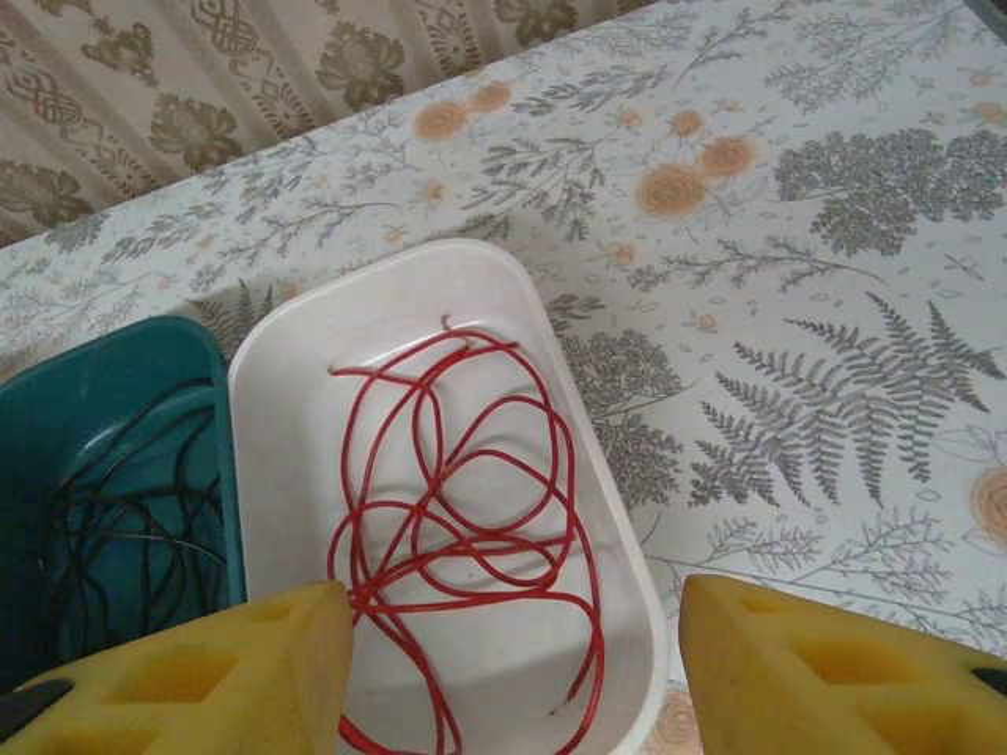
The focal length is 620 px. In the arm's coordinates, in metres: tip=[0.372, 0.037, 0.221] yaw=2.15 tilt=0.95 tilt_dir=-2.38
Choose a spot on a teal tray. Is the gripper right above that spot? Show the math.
Teal tray: pixel (95, 370)
Spot straight below the gripper: (626, 666)
Gap right in the image ≈ -0.276 m
Gap up in the image ≈ 0.157 m
Image right, in the arm's axes = (cos(yaw), sin(yaw)) = (cos(2.15), sin(2.15)) = (-0.547, 0.837)
Image up, in the arm's axes = (-sin(yaw), cos(yaw)) = (-0.837, -0.547)
Move = gap right × image right + gap up × image up = -0.276 × (-0.547, 0.837) + 0.157 × (-0.837, -0.547) = (0.020, -0.317) m
Target = tip + move = (0.372, 0.037) + (0.020, -0.317) = (0.392, -0.280) m
Distance to move = √(0.020² + (-0.317)²) = 0.318 m
Lined up (within 0.02 m)? 0.318 ≥ 0.02, so no
